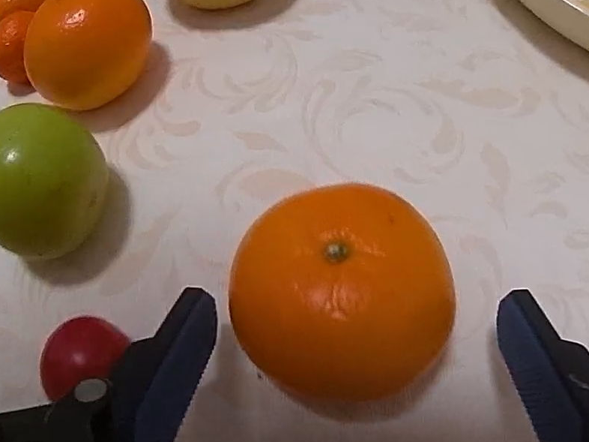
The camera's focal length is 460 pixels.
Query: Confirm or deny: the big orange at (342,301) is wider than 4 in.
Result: No
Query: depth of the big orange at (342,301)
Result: 3.8 in
